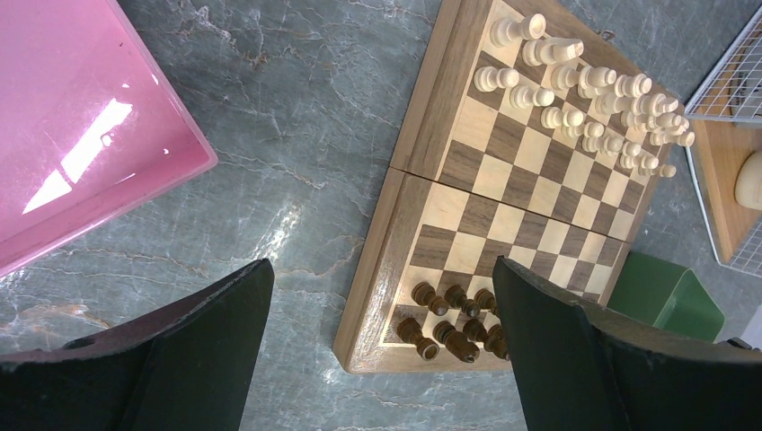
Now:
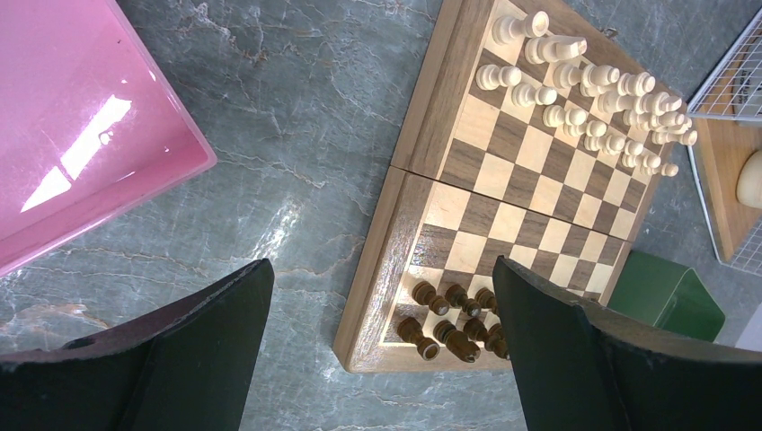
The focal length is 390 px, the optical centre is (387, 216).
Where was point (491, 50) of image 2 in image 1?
[489, 52]
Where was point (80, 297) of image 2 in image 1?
[81, 298]
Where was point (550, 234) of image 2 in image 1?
[549, 235]
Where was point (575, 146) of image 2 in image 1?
[573, 148]
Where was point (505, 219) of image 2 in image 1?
[504, 220]
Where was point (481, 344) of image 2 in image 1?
[480, 344]
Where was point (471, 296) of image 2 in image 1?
[470, 297]
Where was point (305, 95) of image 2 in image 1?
[304, 97]
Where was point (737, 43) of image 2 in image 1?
[733, 45]
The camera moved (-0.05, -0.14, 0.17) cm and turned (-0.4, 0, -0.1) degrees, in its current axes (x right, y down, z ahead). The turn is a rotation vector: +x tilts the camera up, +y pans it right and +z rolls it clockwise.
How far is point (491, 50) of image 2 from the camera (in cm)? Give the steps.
Match in image 1: (489, 52)
Lens distortion: small
Without the rotation = (489, 52) rotated by (0.4, 0, 0.1) degrees = (490, 49)
Parallax in x = 490 - 491 = -1 px, too small to triangulate
Estimated depth ≈ 24.6 cm
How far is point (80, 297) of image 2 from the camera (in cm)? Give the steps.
Match in image 1: (81, 298)
Lens distortion: small
Without the rotation = (81, 298) rotated by (0.4, 0, 0.1) degrees = (81, 295)
Parallax in y = 295 - 297 = -2 px, too small to triangulate
Estimated depth ≈ 19.9 cm
